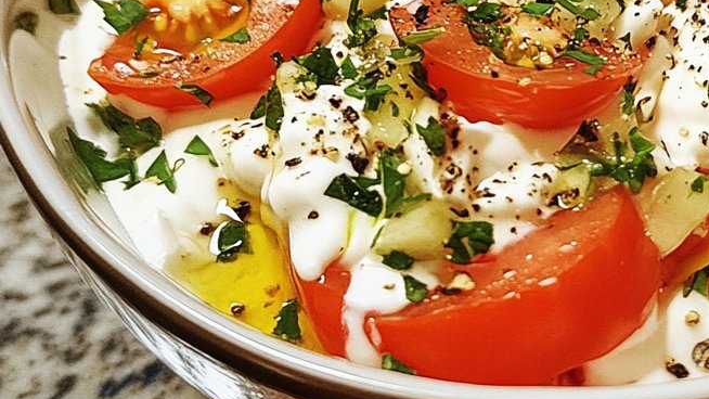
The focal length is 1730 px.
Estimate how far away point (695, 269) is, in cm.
29.7
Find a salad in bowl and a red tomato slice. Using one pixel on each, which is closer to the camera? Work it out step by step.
Salad in bowl: pixel (550, 63), depth ≈ 30.2 cm
Red tomato slice: pixel (536, 301), depth ≈ 27.2 cm
Comparison: 27.2 < 30.2
Closer to the camera: red tomato slice
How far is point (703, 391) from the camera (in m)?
0.251
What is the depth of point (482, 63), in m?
0.300
